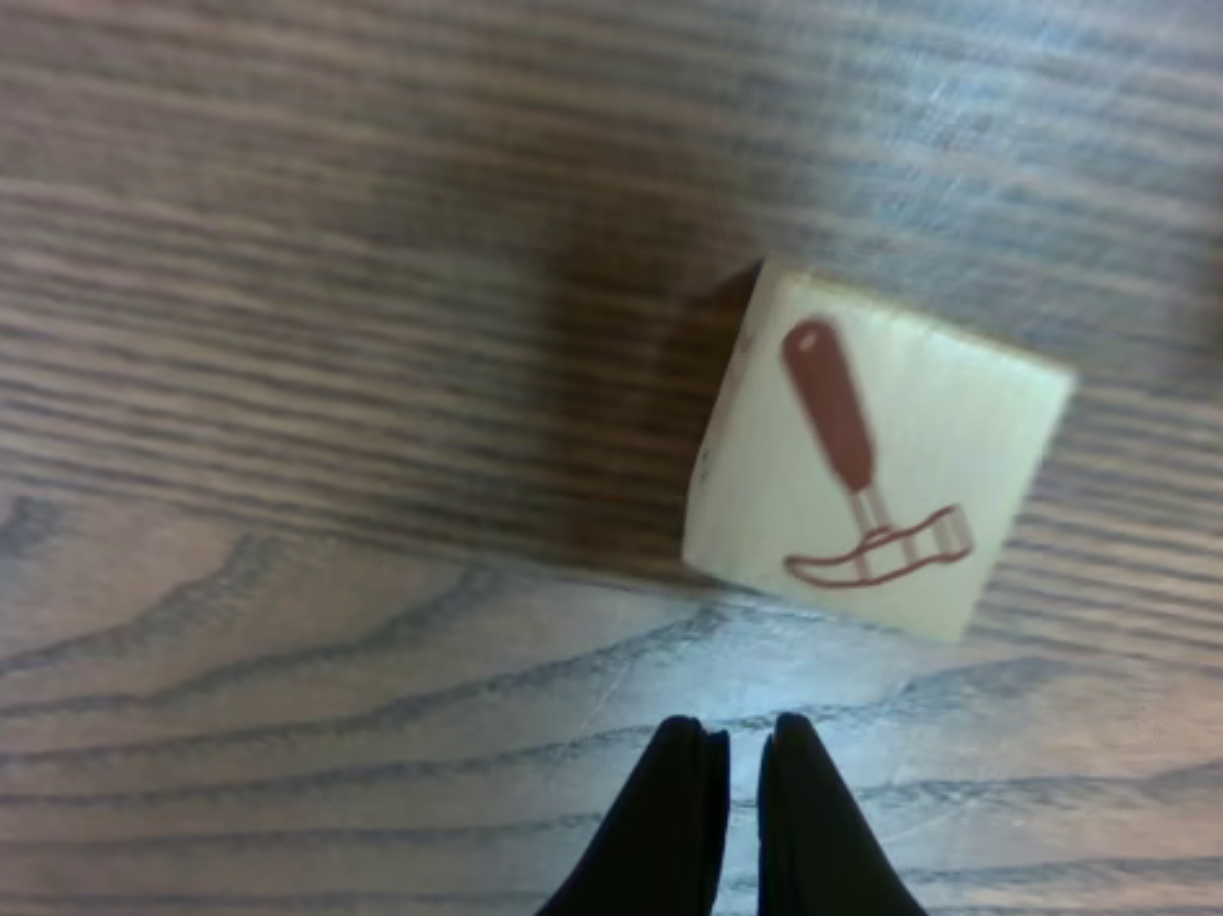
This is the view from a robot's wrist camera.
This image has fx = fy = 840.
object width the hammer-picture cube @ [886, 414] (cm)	3.3
